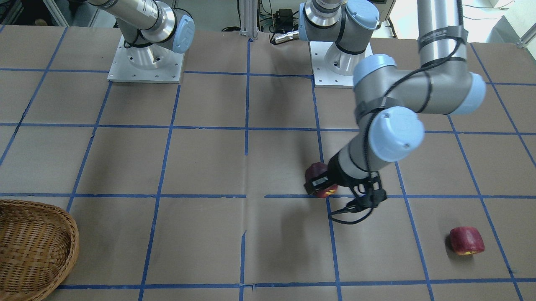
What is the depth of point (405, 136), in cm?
43.0
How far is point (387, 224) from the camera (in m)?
0.83
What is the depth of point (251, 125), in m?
0.98
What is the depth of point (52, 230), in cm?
76.6
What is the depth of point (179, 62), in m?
1.09
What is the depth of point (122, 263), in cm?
74.6
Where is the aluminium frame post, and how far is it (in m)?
(248, 8), 1.087 m
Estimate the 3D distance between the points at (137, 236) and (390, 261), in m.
0.68
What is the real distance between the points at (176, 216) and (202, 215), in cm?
7.0
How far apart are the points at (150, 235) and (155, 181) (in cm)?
16.2
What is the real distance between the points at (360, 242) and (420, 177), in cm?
29.6
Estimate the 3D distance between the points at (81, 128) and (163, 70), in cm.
33.7
